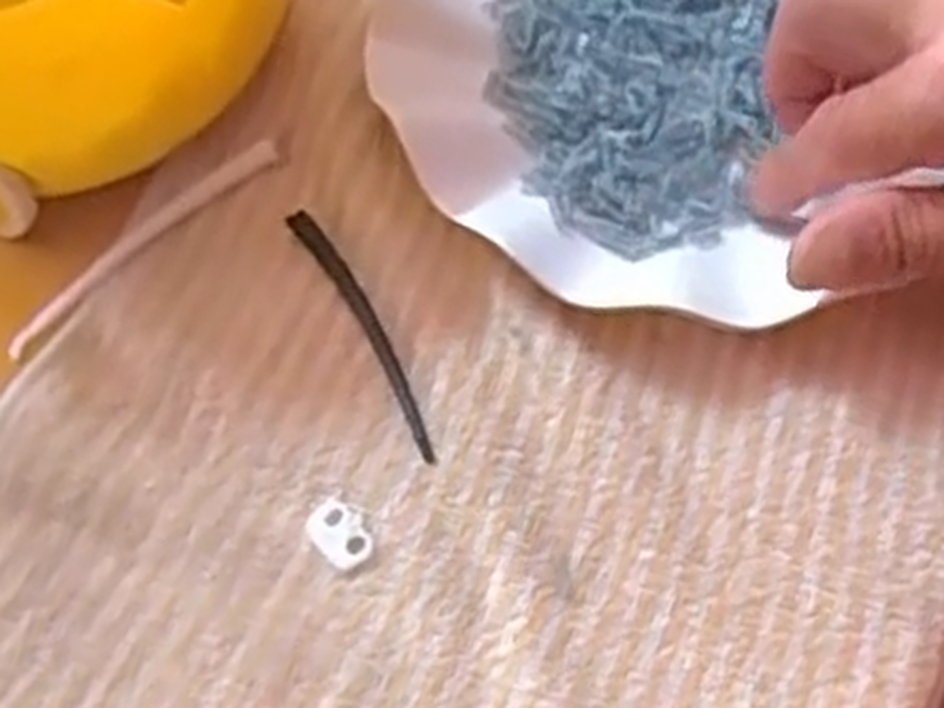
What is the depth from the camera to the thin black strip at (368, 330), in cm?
40.0
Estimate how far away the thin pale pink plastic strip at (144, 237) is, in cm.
41.0
